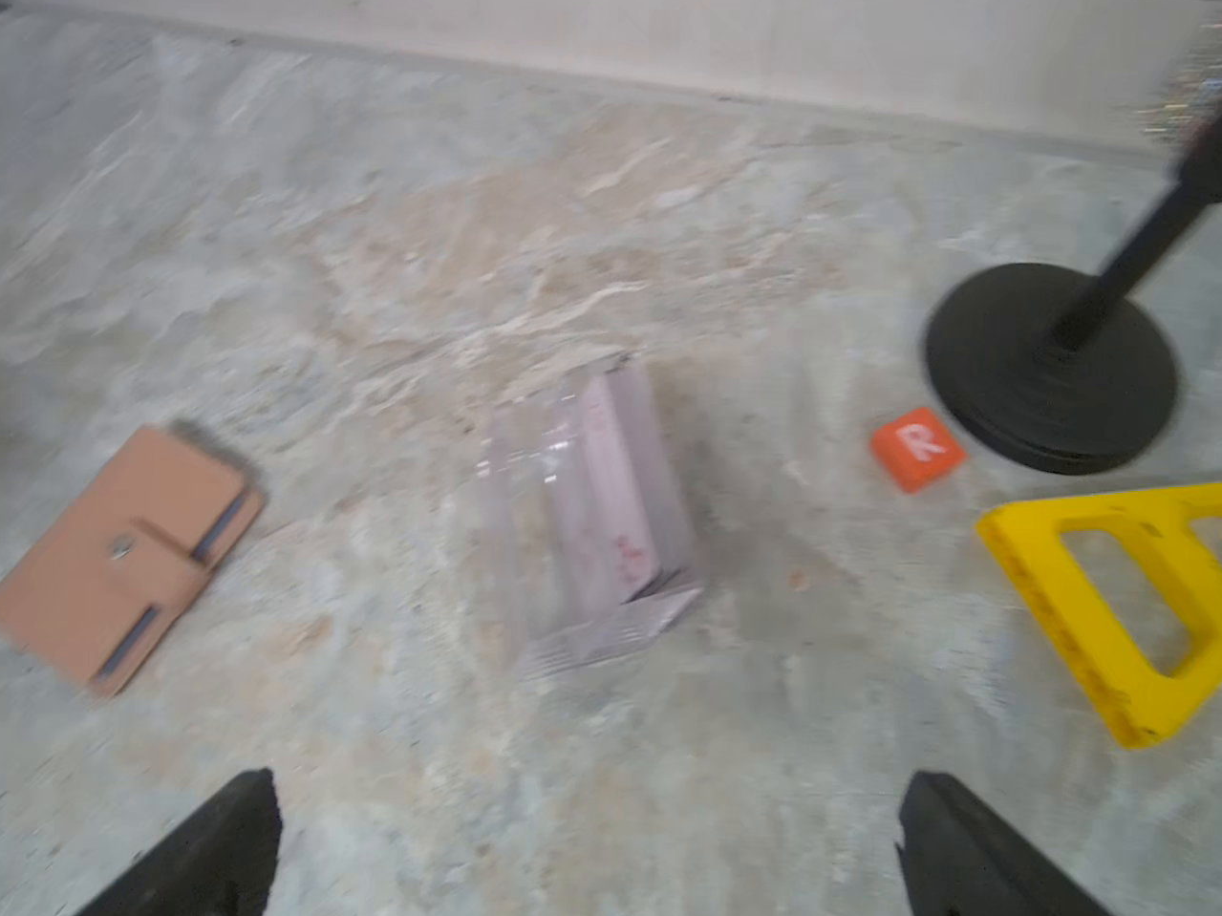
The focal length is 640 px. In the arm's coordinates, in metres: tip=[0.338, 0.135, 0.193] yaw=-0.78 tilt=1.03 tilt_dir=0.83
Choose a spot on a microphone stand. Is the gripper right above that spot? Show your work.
Microphone stand: pixel (1051, 381)
Going straight down, the gripper lands at: (618, 852)
Gap right in the picture ≈ 0.223 m
Gap up in the picture ≈ 0.185 m
Picture right, in the arm's axes = (cos(yaw), sin(yaw)) = (cos(-0.78), sin(-0.78)) = (0.711, -0.703)
Picture up, in the arm's axes = (-sin(yaw), cos(yaw)) = (0.703, 0.711)
Move = gap right × picture right + gap up × picture up = 0.223 × (0.711, -0.703) + 0.185 × (0.703, 0.711) = (0.289, -0.025) m
Goal = tip + move = (0.338, 0.135) + (0.289, -0.025) = (0.627, 0.110) m
Distance to move = √(0.289² + (-0.025)²) = 0.290 m
Lined up (within 0.02 m)? 0.290 ≥ 0.02, so no
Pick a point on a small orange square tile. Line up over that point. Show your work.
Small orange square tile: pixel (915, 448)
Going straight down, the gripper lands at: (618, 852)
Gap right in the picture ≈ 0.148 m
Gap up in the picture ≈ 0.152 m
Picture right, in the arm's axes = (cos(yaw), sin(yaw)) = (cos(-0.78), sin(-0.78)) = (0.711, -0.703)
Picture up, in the arm's axes = (-sin(yaw), cos(yaw)) = (0.703, 0.711)
Move = gap right × picture right + gap up × picture up = 0.148 × (0.711, -0.703) + 0.152 × (0.703, 0.711) = (0.212, 0.004) m
Goal = tip + move = (0.338, 0.135) + (0.212, 0.004) = (0.550, 0.139) m
Distance to move = √(0.212² + 0.004²) = 0.212 m
Lined up before moving (within 0.02 m)? 0.212 ≥ 0.02, so no
